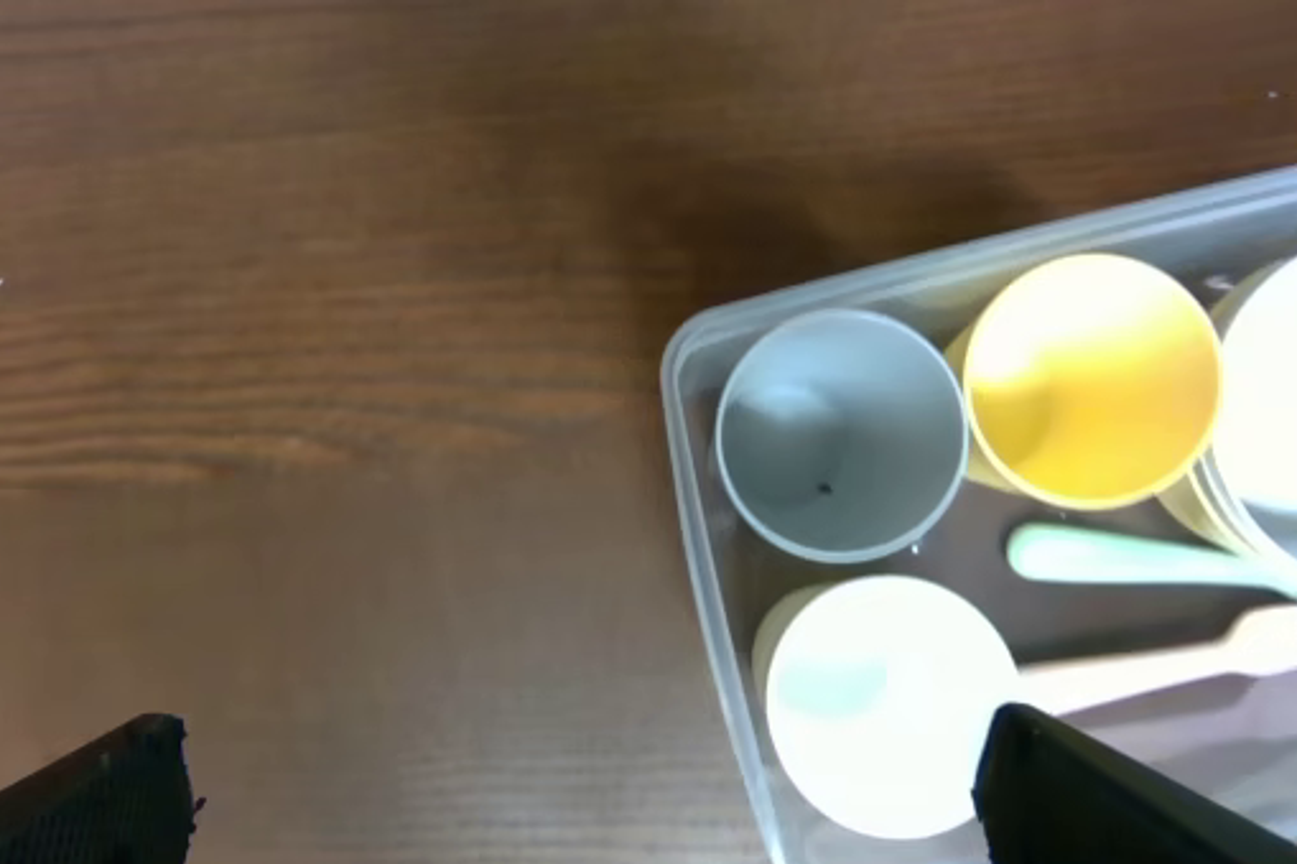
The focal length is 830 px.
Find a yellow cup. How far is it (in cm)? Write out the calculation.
Location: (1084, 360)
Edge pixels: (1084, 256), (1084, 508)
Apparent size = 508 − 256 = 252 px
Physical size ≈ 7.7 cm
Depth = focal length × physical size / apparent size = 830 × 7.7 / 252 = 25.4 cm
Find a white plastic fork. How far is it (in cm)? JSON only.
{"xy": [1288, 638], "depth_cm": 32.0}
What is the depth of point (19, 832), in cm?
6.8
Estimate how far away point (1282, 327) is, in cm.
27.6
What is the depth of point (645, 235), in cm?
34.7
